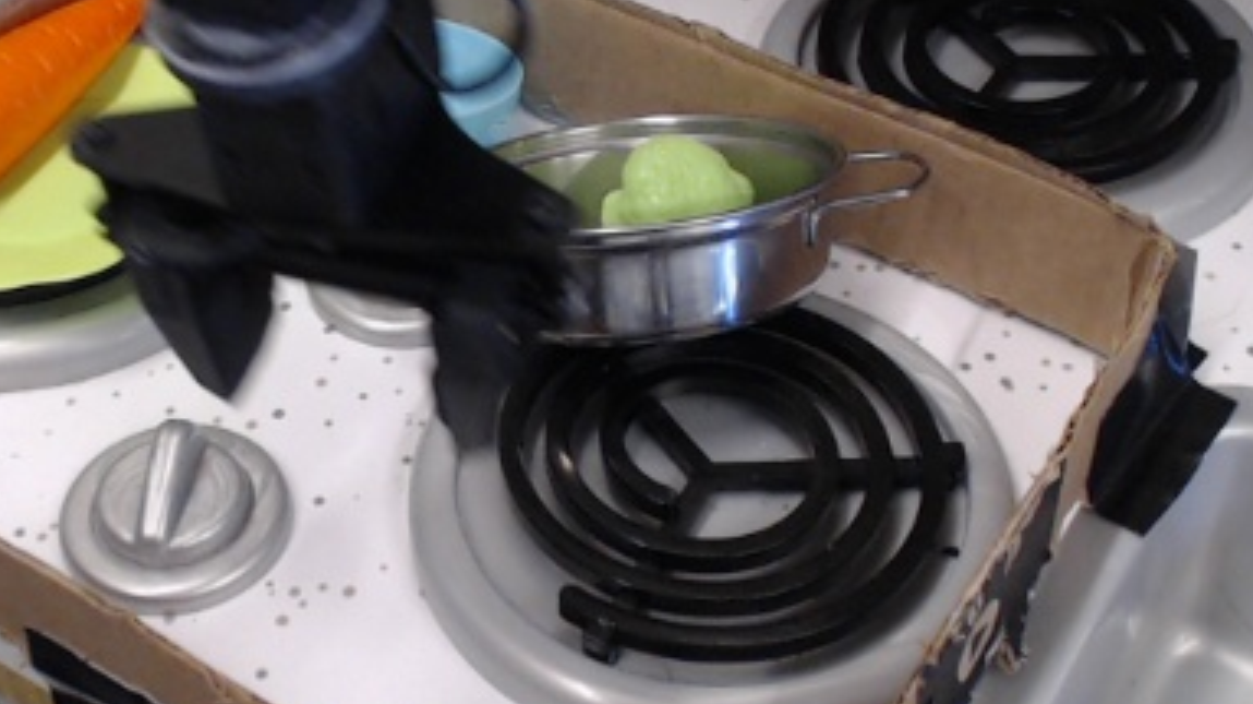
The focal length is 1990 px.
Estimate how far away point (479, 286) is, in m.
0.366
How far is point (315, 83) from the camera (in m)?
0.334
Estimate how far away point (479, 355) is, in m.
0.371
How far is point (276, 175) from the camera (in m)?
0.356
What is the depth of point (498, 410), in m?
0.388
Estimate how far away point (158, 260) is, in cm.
38.5
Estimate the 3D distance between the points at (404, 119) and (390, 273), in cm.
2.9
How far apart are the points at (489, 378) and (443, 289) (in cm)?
1.9
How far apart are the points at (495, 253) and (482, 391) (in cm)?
2.9
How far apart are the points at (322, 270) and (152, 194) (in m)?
0.036
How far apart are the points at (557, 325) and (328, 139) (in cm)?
5.9
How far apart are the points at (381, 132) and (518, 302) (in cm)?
4.1
